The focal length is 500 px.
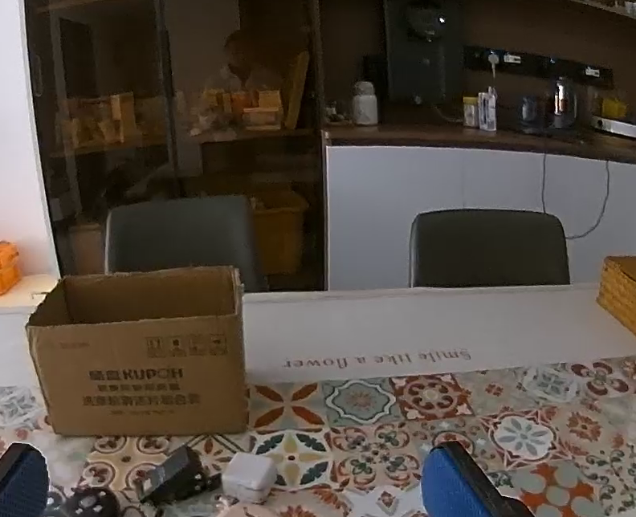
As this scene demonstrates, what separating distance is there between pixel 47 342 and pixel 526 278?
0.887 m

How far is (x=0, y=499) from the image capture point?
73mm

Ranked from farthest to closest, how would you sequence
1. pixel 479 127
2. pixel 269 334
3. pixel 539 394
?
1. pixel 479 127
2. pixel 269 334
3. pixel 539 394

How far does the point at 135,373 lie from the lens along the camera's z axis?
479mm

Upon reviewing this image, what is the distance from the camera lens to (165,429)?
1.677 ft

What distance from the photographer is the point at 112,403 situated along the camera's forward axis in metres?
0.489

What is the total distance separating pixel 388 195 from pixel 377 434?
883 millimetres

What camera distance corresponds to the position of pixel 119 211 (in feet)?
3.781

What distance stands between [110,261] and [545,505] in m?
1.066

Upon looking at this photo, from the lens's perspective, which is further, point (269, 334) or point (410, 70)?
point (410, 70)

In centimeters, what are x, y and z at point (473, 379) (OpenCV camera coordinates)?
(21.6, 15.8, 64.1)

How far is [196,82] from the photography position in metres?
1.329

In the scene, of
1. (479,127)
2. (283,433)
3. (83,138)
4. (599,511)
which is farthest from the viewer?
(479,127)

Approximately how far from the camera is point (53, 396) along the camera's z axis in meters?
0.475

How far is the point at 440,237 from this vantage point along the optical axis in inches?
37.59

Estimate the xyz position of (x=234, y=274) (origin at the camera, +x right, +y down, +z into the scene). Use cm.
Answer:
(-10.3, 2.0, 60.2)

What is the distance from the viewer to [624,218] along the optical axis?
1353mm

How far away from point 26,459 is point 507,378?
2.144 feet

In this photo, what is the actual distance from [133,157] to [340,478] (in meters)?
1.205

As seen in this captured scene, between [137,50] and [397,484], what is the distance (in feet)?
4.256

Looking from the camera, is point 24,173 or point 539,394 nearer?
point 539,394

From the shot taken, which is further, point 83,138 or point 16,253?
point 16,253

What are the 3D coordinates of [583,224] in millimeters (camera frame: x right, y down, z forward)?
(821, -122, 1368)
